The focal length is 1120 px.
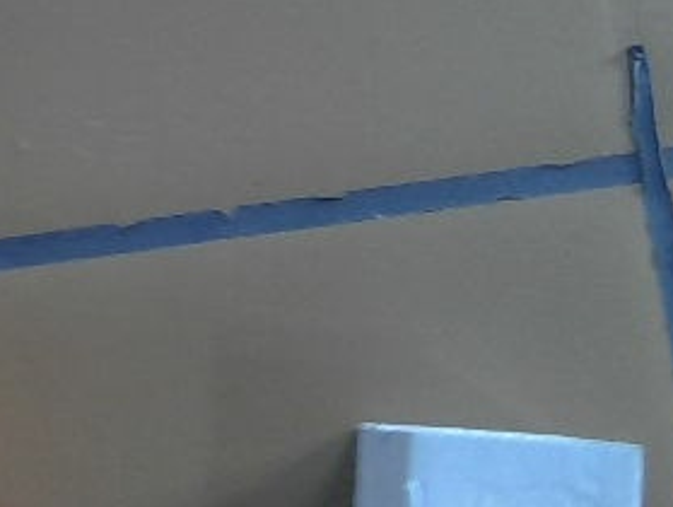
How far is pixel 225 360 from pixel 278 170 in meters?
0.060

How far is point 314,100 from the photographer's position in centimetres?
34.9

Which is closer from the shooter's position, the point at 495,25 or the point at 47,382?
the point at 47,382

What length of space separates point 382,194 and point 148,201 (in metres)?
0.072

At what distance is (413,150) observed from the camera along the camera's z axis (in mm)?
353

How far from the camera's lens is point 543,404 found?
13.87 inches

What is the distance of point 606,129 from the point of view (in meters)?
0.365

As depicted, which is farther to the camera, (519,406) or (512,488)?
(519,406)

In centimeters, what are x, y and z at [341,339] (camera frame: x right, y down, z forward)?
(0.1, 2.6, 34.3)

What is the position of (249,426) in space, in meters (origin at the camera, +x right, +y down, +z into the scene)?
(-0.026, 0.051, 0.335)

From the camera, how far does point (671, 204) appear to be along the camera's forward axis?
0.366 m

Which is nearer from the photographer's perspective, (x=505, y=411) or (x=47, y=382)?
(x=47, y=382)

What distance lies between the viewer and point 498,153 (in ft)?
1.175

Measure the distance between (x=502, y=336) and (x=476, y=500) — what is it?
0.261 ft

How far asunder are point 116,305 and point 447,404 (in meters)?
0.103

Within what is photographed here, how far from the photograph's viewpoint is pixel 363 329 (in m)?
0.345

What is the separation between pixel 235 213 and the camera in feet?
1.120

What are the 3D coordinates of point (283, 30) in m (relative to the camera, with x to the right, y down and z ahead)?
(-0.016, -0.070, 0.350)

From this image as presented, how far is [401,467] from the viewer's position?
0.288m

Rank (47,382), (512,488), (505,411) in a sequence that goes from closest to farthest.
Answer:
(512,488)
(47,382)
(505,411)

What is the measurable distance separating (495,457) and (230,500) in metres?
0.087

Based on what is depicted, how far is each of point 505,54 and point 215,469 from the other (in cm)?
15.7

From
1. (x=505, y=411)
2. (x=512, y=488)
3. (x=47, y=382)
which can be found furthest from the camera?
(x=505, y=411)
